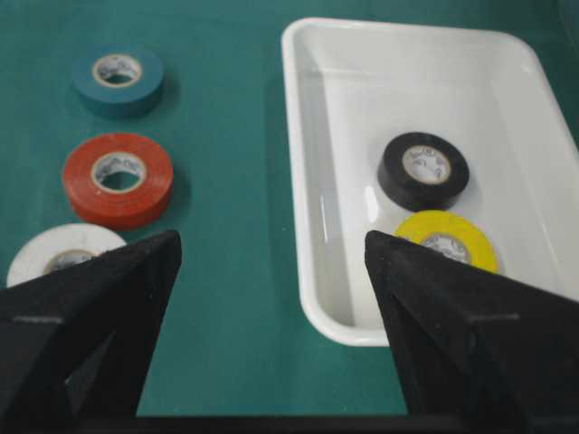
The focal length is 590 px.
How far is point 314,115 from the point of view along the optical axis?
480 mm

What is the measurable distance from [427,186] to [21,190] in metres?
0.287

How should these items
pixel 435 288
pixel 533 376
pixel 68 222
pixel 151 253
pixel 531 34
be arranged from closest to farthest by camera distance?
pixel 533 376 → pixel 435 288 → pixel 151 253 → pixel 68 222 → pixel 531 34

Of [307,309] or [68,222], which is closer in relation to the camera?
[307,309]

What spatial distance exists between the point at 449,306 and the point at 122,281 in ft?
0.200

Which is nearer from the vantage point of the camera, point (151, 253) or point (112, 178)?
point (151, 253)

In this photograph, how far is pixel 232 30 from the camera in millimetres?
526

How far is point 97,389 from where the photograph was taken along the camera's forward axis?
0.118 metres

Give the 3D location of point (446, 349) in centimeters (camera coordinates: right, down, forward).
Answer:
(2.7, 2.1, 9.9)

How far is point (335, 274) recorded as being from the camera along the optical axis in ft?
1.312

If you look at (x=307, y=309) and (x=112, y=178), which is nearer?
(x=307, y=309)

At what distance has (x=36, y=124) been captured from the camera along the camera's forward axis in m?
0.438

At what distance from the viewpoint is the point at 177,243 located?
155 mm

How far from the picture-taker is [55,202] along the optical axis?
1.324ft

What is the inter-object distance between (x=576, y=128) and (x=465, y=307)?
491 mm

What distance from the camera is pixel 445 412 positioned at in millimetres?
114

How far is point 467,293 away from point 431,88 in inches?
17.70

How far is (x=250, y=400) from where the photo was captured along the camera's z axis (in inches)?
13.64

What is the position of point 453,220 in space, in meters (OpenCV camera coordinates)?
(0.119, -0.004, 0.415)

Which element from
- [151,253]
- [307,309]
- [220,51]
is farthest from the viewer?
[220,51]

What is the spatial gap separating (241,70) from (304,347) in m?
0.252

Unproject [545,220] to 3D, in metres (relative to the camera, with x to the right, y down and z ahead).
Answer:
(0.199, -0.004, 0.449)

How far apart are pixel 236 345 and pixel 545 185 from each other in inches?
10.71
